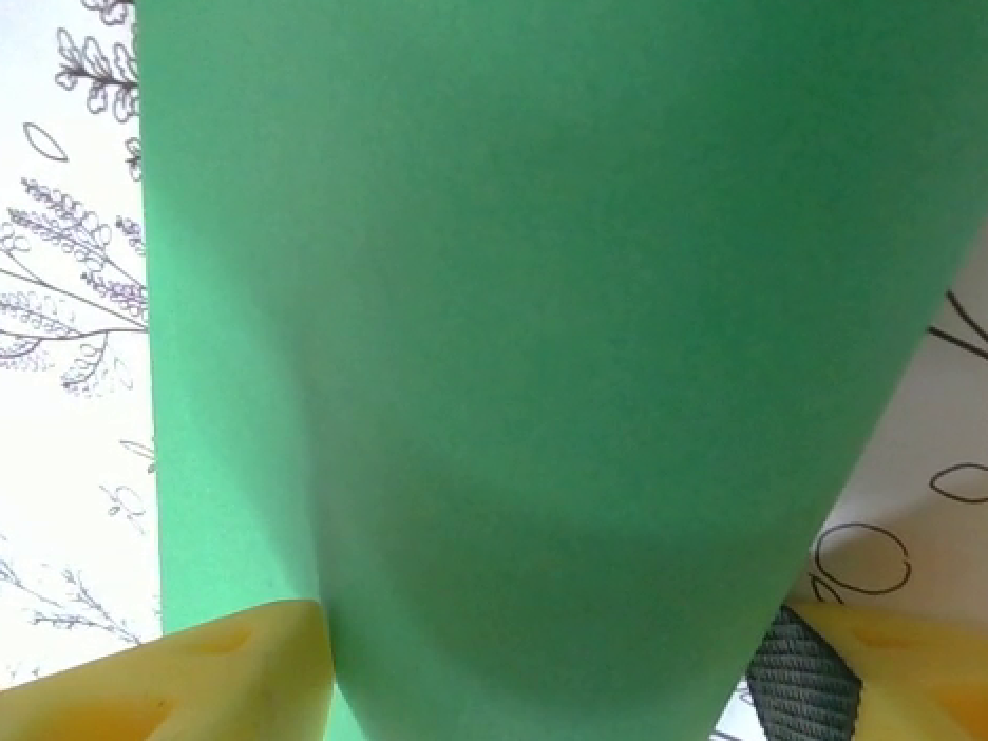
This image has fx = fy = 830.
**Question:** In the camera on the hand, the paper at pixel (583, 235) is how much up or down from the gripper center line (mm)?
**Answer:** 50 up

**Question:** What distance is the paper at pixel (583, 235) from the camera at (mm)? Leave out the unit.
**Answer:** 66

